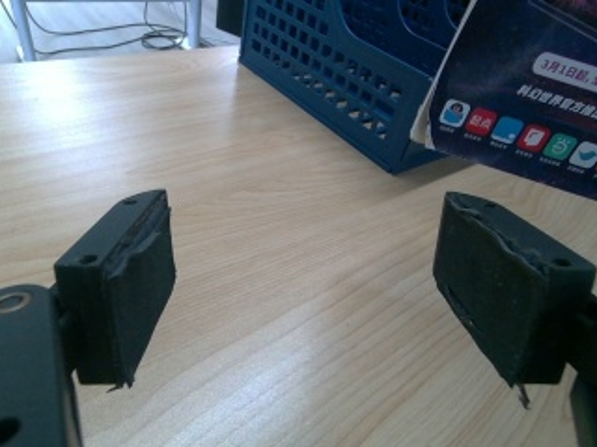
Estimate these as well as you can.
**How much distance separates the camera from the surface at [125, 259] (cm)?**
about 7.7 cm

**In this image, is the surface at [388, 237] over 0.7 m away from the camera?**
no

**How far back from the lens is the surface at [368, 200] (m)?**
about 0.330 m

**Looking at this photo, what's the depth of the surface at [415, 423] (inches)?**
about 7.8 in

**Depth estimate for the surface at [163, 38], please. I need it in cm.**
about 200.6 cm

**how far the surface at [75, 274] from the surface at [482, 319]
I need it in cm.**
about 8.3 cm

